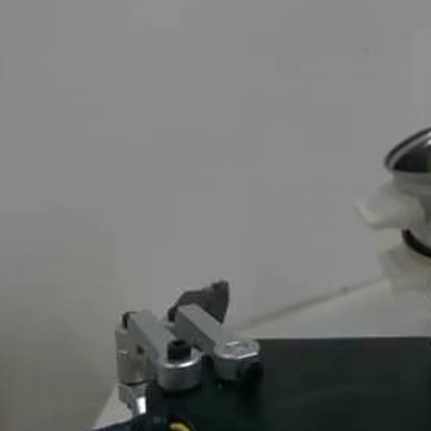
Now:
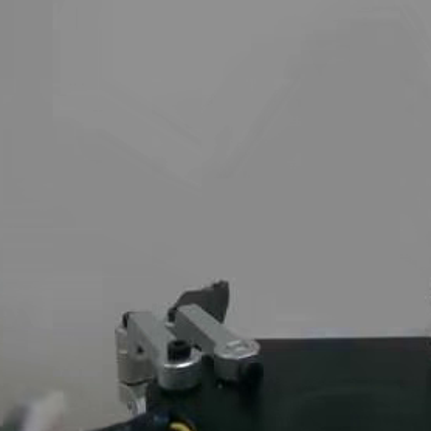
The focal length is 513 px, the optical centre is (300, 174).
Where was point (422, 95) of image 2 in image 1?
[372, 72]
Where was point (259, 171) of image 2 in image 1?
[205, 116]
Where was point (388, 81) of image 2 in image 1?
[343, 52]
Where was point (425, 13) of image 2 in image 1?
out of view
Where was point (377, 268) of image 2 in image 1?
[302, 229]
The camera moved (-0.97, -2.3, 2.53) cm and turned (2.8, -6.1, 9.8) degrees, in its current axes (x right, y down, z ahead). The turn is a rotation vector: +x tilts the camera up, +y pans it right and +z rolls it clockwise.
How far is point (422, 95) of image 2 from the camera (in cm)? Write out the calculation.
In image 1: (372, 72)
Lens distortion: small
Without the rotation = (372, 72) rotated by (-2.8, 6.1, -9.8) degrees = (411, 81)
Shift in y = 81 - 95 = -14 px
Pixels from centre = 81 - 174 = -93 px
Depth = (focal length * move down - pixels from centre * move ahead) / shift = (513 * (-2.3) - (-93) * 2.53) / (-14) = (-1179.9 - (-235.29)) / (-14) = -944.61 / (-14) = 67.5 cm
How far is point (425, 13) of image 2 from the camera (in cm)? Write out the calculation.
In image 1: out of view, so can't triangulate
Depth ~ 67.1 cm
